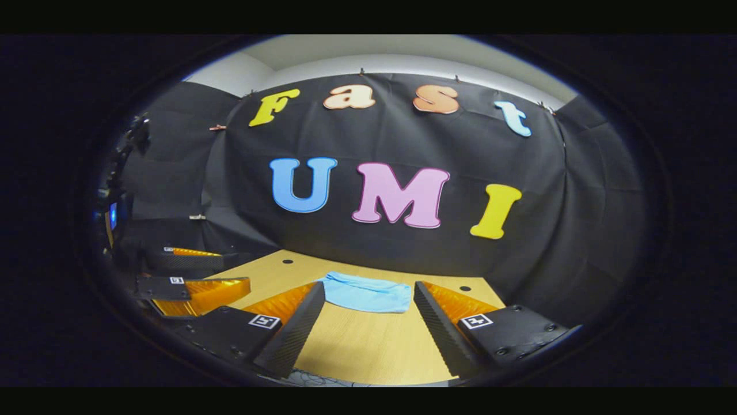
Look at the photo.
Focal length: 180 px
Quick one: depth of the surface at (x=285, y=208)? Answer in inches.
30.6 inches.

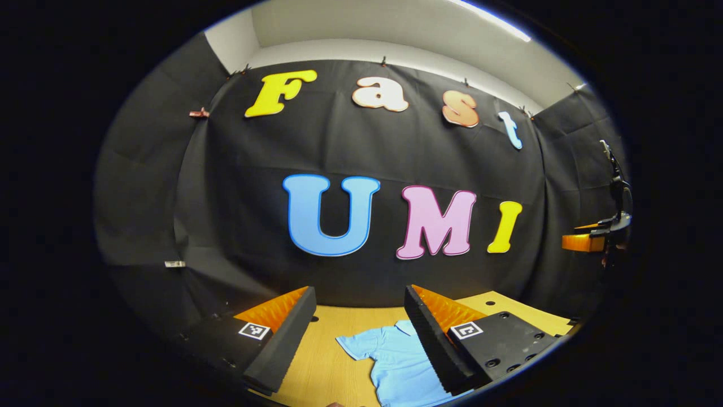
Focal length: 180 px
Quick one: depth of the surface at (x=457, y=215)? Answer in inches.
27.3 inches.

